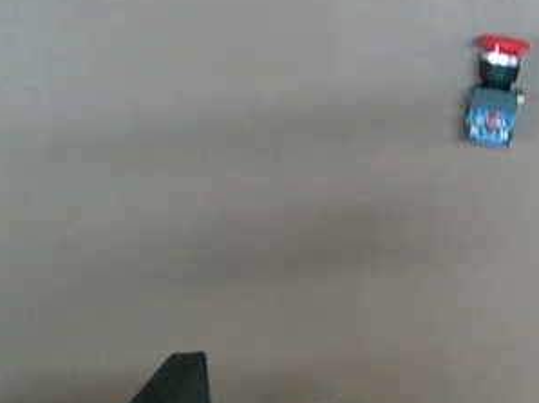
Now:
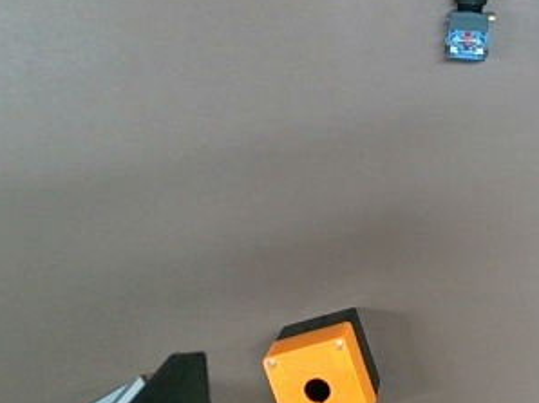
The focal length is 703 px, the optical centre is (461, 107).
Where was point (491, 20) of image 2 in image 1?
[519, 101]
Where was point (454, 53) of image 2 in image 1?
[475, 134]
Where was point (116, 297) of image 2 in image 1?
[63, 375]
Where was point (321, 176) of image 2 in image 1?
[310, 257]
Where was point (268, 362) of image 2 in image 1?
out of view
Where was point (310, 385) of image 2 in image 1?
out of view
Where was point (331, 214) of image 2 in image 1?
[318, 301]
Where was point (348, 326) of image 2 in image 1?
out of view
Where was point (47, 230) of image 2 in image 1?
out of view
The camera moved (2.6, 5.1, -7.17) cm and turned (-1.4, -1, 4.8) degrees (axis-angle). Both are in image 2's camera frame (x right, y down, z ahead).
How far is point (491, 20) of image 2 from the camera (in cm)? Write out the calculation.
Same point in image 1: (519, 101)
Lens distortion: small
Corrected for the turn = (519, 101) rotated by (1.4, 1, -4.8) degrees = (530, 78)
Disparity in y = 78 - 20 = 58 px
Pixels from centre = 78 - 107 = -29 px
Depth = (focal length * move down - pixels from centre * move ahead) / disparity = (703 * 5.1 - (-29) * (-7.17)) / 58 = (3585.3 - 207.93) / 58 = 3377.37 / 58 = 58.2 cm
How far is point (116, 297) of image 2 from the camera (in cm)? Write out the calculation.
Same point in image 1: (63, 375)
Lens distortion: too large to triangulate
Depth by eye ≈ 63.2 cm
